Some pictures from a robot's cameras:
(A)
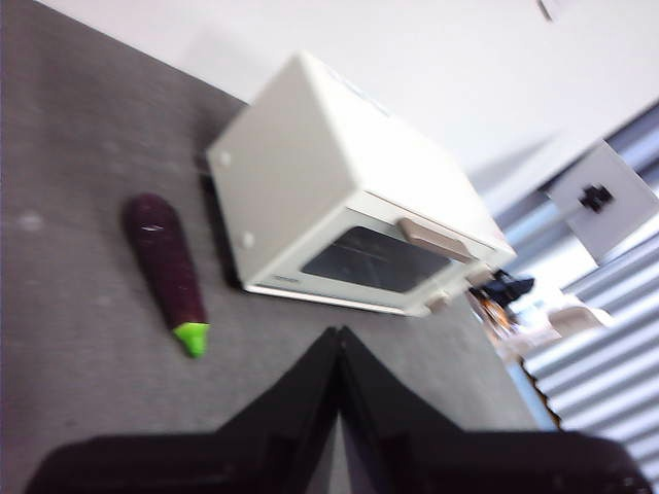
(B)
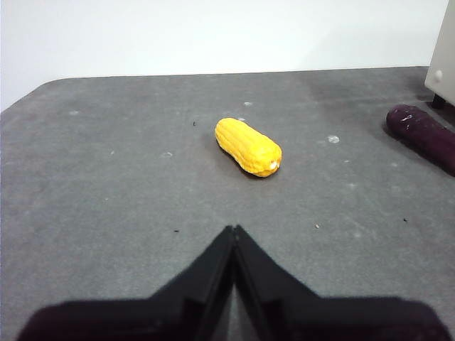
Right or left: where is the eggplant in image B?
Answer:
right
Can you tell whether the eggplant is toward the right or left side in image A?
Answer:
left
